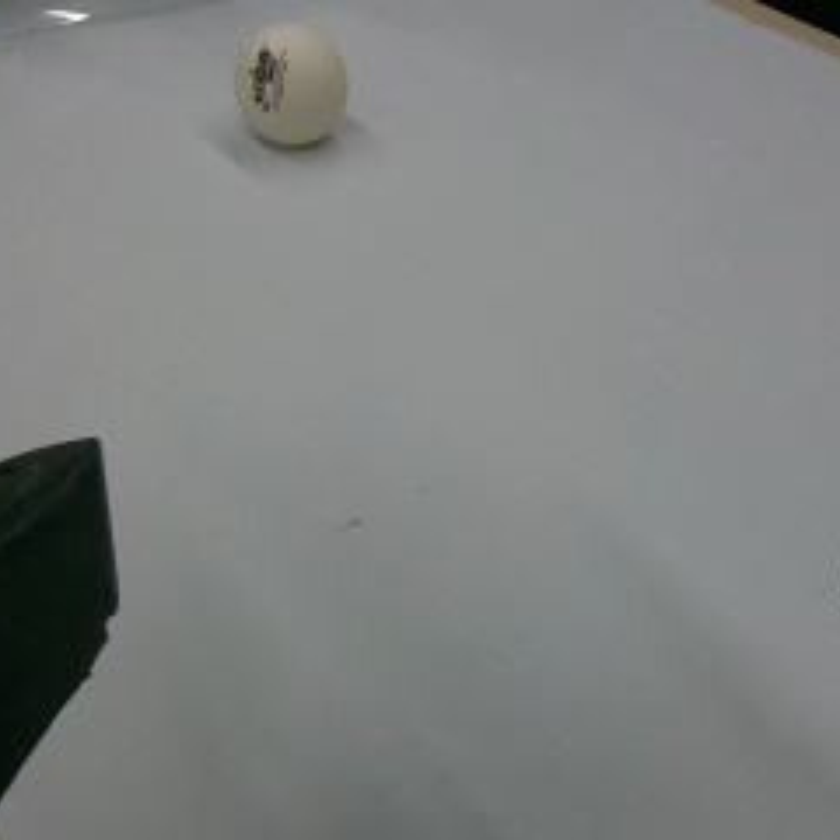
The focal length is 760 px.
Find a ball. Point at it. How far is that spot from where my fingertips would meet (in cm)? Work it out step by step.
Where the fingertips would meet: at (475, 463), depth ≈ 11.2 cm
Ball: at (292, 85), depth ≈ 25.2 cm
Ahead = object depth − fingertip depth = 25.2 − 11.2 = 14.0 cm
Right of the fingertips ≈ -5.0 cm
Down from the fingertips ≈ -11.7 cm
Straight-line distance = √(ahead² + right² + down²) = √(14.0² + (-5.0)² + (-11.7)²) = 18.9 cm
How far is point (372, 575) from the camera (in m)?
0.166
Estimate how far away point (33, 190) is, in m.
0.243
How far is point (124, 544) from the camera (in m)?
0.164
